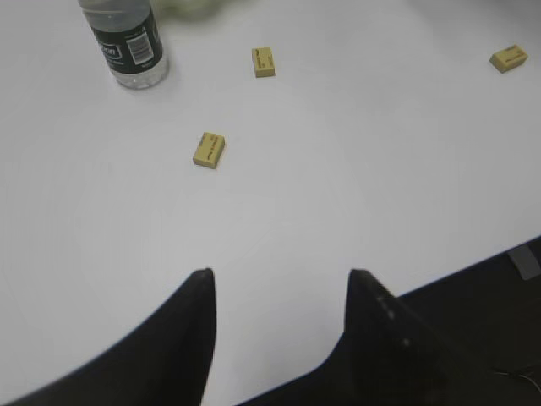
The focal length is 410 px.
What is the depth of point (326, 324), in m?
0.332
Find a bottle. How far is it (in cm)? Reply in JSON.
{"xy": [127, 42], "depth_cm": 38.6}
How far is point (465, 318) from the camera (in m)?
1.059
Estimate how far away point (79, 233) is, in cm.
36.6
